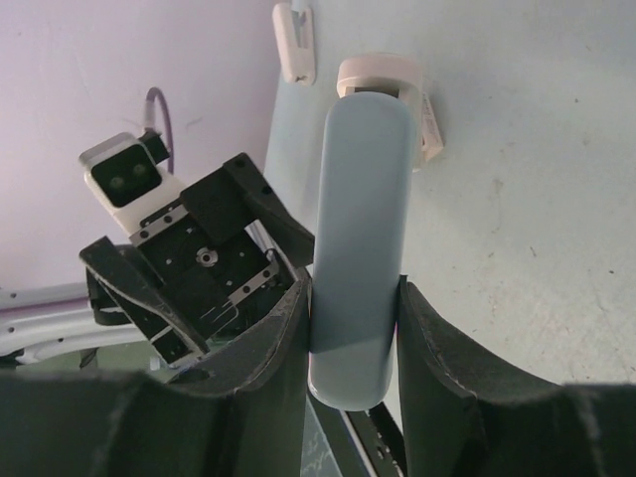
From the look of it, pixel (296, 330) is 97 millimeters from the camera.
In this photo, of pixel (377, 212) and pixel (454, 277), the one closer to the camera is pixel (377, 212).
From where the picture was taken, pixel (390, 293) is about 132 millimeters away.
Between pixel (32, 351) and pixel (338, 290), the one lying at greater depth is pixel (32, 351).
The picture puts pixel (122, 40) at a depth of 673 millimeters.
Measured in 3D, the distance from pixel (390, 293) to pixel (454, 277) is 231 millimeters.
